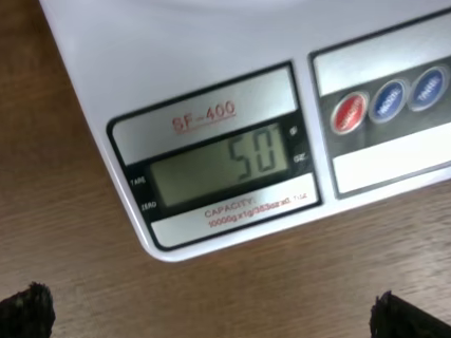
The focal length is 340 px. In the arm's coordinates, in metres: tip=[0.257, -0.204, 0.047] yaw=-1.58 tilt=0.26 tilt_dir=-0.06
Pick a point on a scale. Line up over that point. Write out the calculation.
Scale: pixel (282, 110)
Spot straight below the gripper: (214, 251)
Offset right in the picture ≈ 0.023 m
Offset up in the picture ≈ 0.056 m
Picture right, in the arm's axes = (cos(yaw), sin(yaw)) = (cos(-1.58), sin(-1.58)) = (-0.009, -1.000)
Picture up, in the arm's axes = (-sin(yaw), cos(yaw)) = (1.000, -0.009)
Move = offset right · picture right + offset up · picture up = 0.023 · (-0.009, -1.000) + 0.056 · (1.000, -0.009) = (0.056, -0.024) m
New position = tip + move = (0.257, -0.204) + (0.056, -0.024) = (0.313, -0.228) m
Distance to move = √(0.056² + (-0.024)²) = 0.061 m
Lined up to begin with (within 0.02 m)? 0.061 ≥ 0.02, so no
